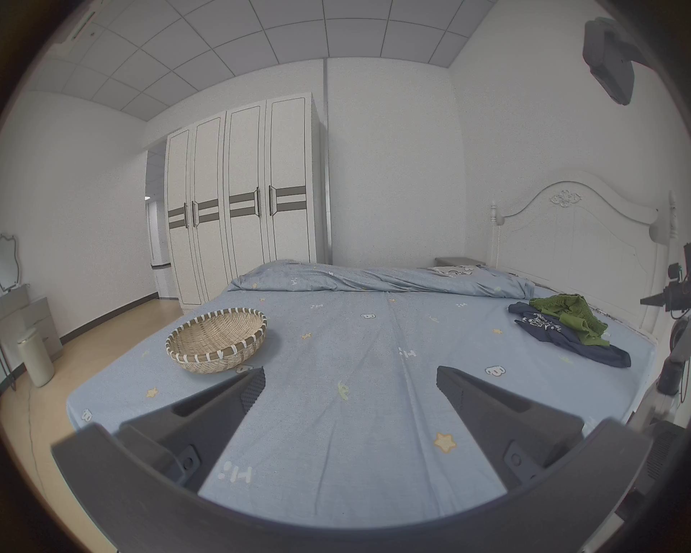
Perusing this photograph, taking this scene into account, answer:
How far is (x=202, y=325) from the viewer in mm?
488

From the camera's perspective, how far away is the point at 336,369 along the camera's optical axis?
1.300 feet

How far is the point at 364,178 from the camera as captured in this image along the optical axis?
5.858 ft

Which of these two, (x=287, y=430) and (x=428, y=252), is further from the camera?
(x=428, y=252)

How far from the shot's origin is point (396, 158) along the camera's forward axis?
1719 mm

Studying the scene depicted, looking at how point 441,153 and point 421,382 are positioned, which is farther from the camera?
point 441,153

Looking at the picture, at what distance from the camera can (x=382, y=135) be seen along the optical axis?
1.656 m

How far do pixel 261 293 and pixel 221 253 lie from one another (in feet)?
2.891

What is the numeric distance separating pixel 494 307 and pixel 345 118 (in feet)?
7.076

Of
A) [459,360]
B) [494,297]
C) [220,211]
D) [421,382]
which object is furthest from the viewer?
[220,211]

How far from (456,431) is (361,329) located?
1.274 ft

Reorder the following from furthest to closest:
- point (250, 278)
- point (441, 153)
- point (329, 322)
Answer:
point (441, 153), point (250, 278), point (329, 322)

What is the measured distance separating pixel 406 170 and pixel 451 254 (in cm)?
105.2

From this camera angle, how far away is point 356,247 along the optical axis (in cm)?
195.8

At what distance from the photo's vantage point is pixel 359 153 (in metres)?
1.720

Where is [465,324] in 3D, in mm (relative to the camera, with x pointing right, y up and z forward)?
(404, -158, 550)

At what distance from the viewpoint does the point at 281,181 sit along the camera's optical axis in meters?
1.327

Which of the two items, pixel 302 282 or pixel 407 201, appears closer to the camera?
pixel 302 282

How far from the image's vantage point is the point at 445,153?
65.51 inches

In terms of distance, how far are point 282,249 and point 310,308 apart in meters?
0.872

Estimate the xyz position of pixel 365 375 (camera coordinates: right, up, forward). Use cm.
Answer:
(4.3, -21.2, 37.5)

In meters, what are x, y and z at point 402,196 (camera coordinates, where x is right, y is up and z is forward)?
(0.600, 0.853, 1.817)

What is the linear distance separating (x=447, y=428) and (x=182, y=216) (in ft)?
7.247
